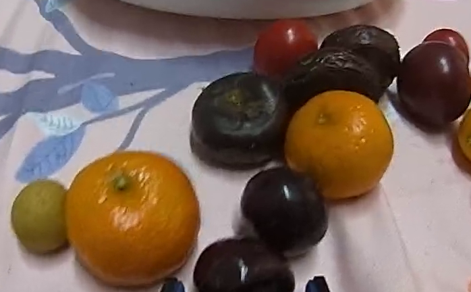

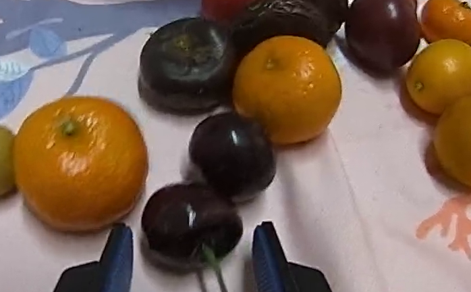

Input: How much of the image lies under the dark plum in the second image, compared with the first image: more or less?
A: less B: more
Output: B
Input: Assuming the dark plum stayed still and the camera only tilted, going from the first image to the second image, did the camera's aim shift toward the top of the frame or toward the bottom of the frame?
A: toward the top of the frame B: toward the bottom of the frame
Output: B
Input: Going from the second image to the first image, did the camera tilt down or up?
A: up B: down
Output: A
